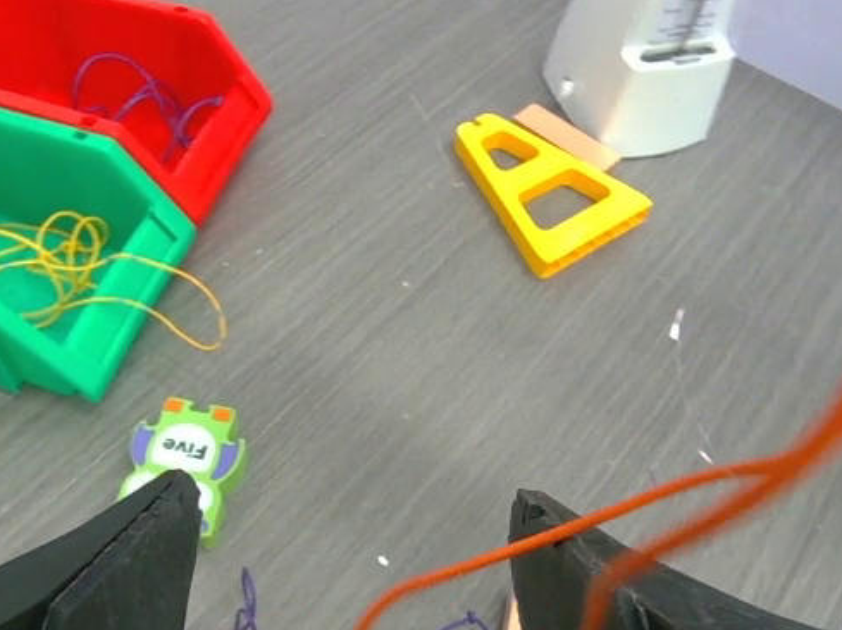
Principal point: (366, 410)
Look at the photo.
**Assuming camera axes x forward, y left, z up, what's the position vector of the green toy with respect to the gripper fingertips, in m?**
(0.213, 0.082, 0.003)

